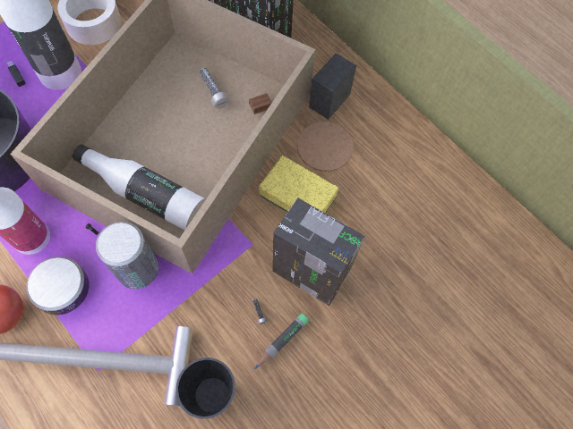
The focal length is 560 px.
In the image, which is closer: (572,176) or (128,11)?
(572,176)

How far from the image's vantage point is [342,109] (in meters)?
1.020

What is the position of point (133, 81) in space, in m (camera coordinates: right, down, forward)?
(-0.279, -0.243, 1.023)

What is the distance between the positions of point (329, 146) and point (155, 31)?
37.6 centimetres

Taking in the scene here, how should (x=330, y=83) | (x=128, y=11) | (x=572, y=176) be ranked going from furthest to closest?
(x=128, y=11)
(x=330, y=83)
(x=572, y=176)

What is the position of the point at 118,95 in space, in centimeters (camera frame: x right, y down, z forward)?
(-29.9, -21.3, 99.8)

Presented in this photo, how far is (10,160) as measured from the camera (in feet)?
2.877

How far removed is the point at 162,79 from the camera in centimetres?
103.1

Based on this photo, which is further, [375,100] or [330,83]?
[375,100]

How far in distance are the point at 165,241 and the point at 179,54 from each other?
42.8 centimetres

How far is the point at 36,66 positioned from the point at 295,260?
57.3 cm

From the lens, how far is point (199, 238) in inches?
32.65

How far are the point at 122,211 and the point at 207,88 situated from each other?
33.4cm

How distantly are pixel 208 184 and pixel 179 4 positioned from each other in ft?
1.078

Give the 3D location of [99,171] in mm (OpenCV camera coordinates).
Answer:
(-302, -70, 908)

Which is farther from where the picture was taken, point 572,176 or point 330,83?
point 330,83

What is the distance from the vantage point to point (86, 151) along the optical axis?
916mm

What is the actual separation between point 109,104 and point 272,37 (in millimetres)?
309

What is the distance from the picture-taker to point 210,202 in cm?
80.6

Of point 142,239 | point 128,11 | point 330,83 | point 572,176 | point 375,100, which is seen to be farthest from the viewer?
point 128,11

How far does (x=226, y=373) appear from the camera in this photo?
2.469 feet

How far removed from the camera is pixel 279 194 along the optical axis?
911 mm

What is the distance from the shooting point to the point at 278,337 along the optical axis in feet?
2.749
